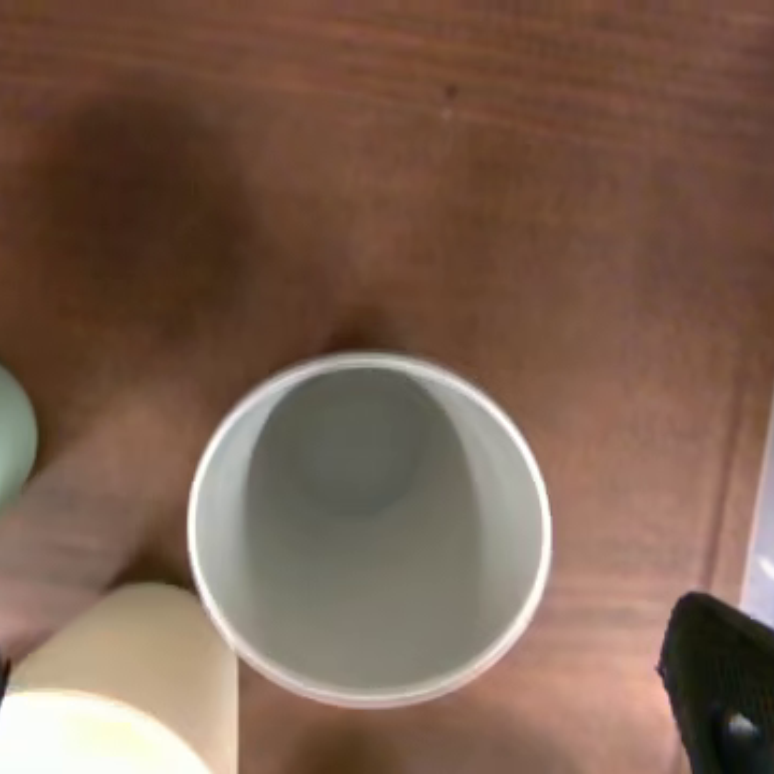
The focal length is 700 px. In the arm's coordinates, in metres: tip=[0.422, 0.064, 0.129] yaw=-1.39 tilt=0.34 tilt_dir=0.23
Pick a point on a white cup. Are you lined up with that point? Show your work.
White cup: pixel (373, 523)
Going straight down, the gripper lands at: (342, 441)
Gap right in the picture ≈ 0.010 m
Gap up in the picture ≈ -0.027 m
Picture right, in the arm's axes = (cos(yaw), sin(yaw)) = (cos(-1.39), sin(-1.39)) = (0.180, -0.984)
Picture up, in the arm's axes = (-sin(yaw), cos(yaw)) = (0.984, 0.180)
Move = gap right * picture right + gap up * picture up = 0.010 * (0.180, -0.984) + (-0.027) * (0.984, 0.180) = (-0.025, -0.015) m
Target = tip + move = (0.422, 0.064) + (-0.025, -0.015) = (0.397, 0.049) m
Distance to move = sqrt((-0.025)^2 + (-0.015)^2) = 0.029 m
Lined up (within 0.02 m)? 0.029 >= 0.02, so no
